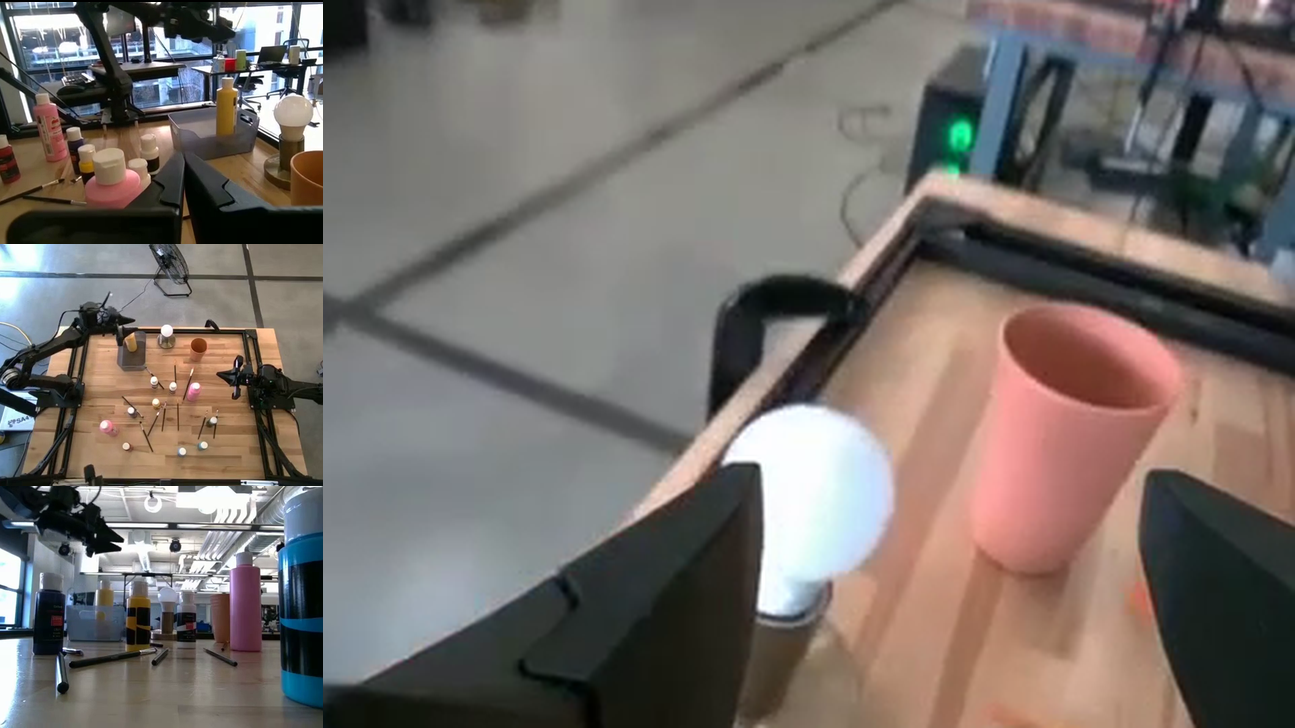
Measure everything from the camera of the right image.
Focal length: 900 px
What would you say the width of the orange cup near <1072, 429> is (millimeters)? Answer in a sentence. Answer: The width of the orange cup near <1072, 429> is 75 mm.
What's the biggest dimension of the orange cup near <1072, 429> (millimeters)? Answer in a sentence. Answer: The estimated length of the orange cup near <1072, 429> is 139 mm.
